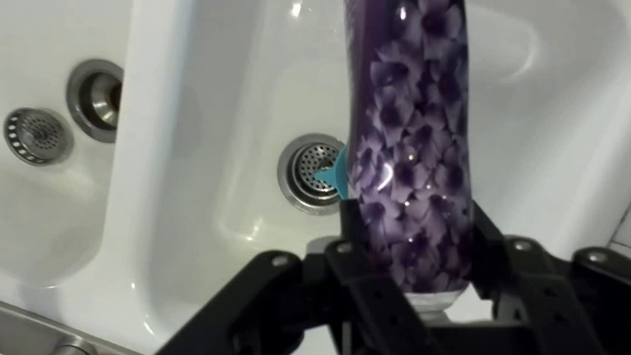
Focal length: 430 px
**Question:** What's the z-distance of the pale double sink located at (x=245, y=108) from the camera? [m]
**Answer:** 0.553

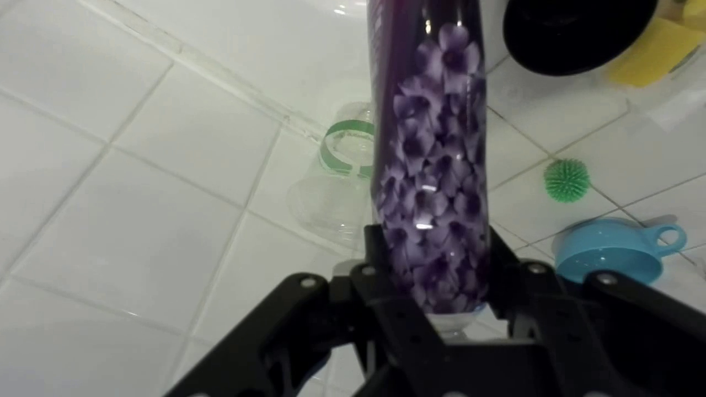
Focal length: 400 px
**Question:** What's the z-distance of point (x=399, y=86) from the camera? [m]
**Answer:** 0.137

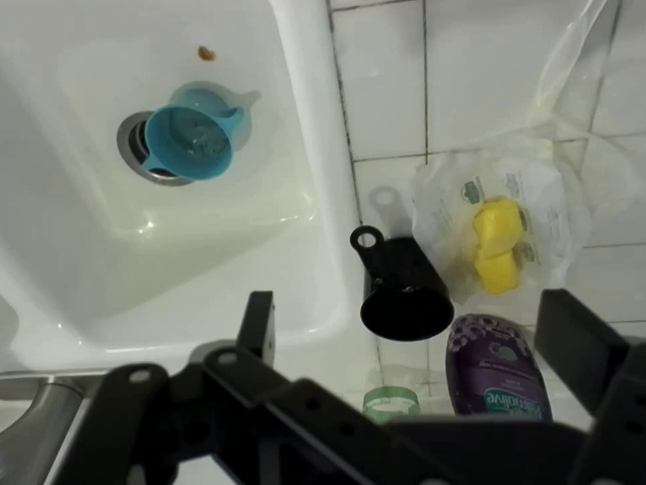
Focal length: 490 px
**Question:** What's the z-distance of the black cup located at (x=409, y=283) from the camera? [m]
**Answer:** 0.379

